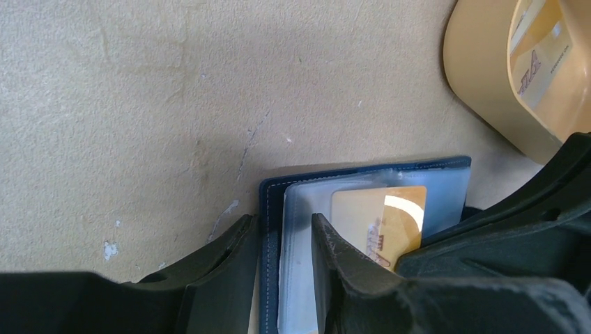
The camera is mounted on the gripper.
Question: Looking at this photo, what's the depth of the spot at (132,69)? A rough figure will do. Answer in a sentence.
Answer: The spot at (132,69) appears at a camera distance of 114mm.

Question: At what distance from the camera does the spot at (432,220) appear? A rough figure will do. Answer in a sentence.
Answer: The distance from the camera to the spot at (432,220) is 197mm.

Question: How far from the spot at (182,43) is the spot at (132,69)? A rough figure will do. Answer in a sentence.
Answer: The distance separating the spot at (132,69) and the spot at (182,43) is roughly 22mm.

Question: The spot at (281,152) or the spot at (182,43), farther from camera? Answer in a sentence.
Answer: Depth comparison of the spot at (281,152) and the spot at (182,43): the farther is the spot at (281,152).

